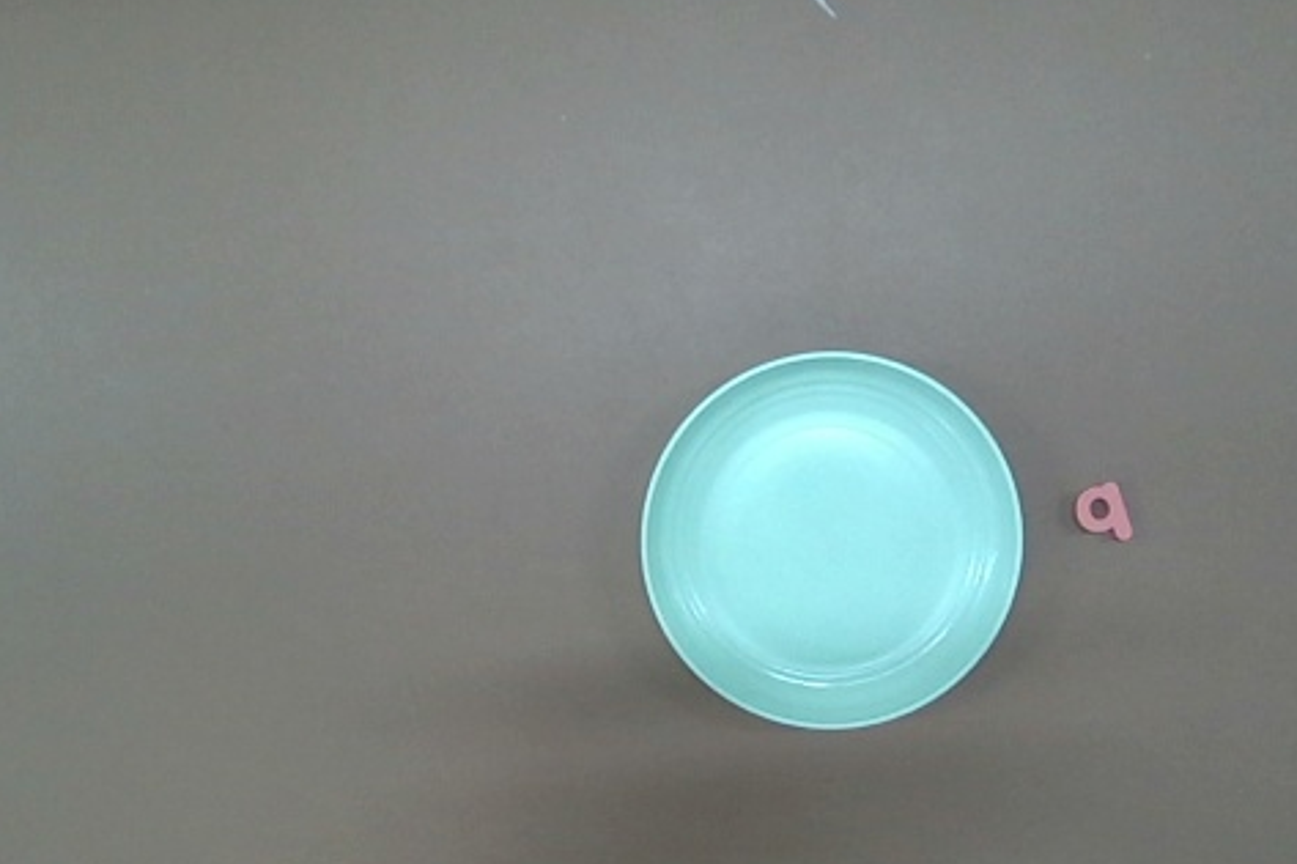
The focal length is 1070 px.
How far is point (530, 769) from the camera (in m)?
0.60
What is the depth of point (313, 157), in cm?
56.6
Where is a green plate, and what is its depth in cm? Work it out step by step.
Location: (834, 541)
Edges: (640, 540), (1024, 540)
Span in pixels = 1024 - 640 = 384 px
Real span ~ 19.7 cm
Depth = focal length * real span / span in pixels = 1070 * 19.7 / 384 = 54.9 cm
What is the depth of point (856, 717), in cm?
56.1
